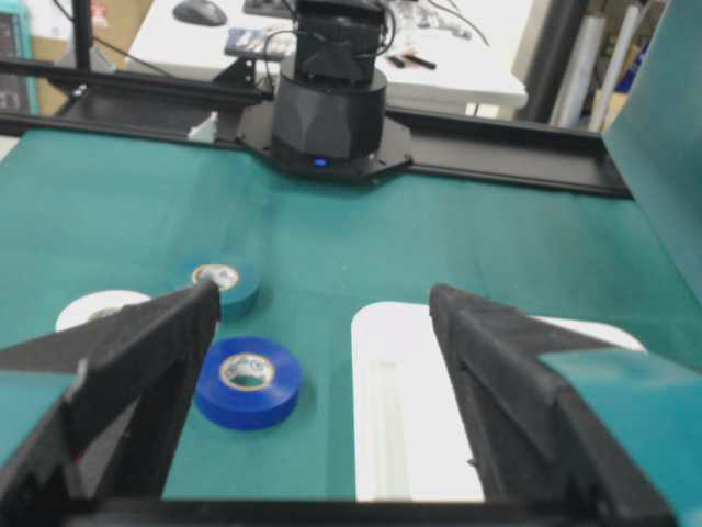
Please report the distance between the lens and the surface at (484,313).
Estimated at 0.124 metres.
Please report the distance between the lens and the case at (406,407).
Estimated at 0.503 metres.
Please report the distance between the lens and the blue roll at (249,380).
Estimated at 0.509 metres.
